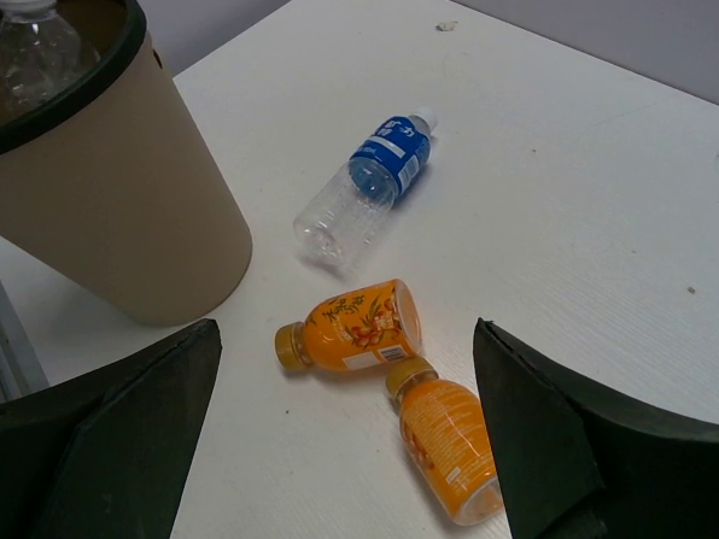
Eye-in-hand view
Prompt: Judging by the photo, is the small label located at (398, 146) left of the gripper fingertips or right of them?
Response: right

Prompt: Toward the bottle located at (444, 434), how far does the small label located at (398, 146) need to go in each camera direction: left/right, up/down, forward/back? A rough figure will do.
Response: right by 2 centimeters; down by 24 centimeters; back by 15 centimeters

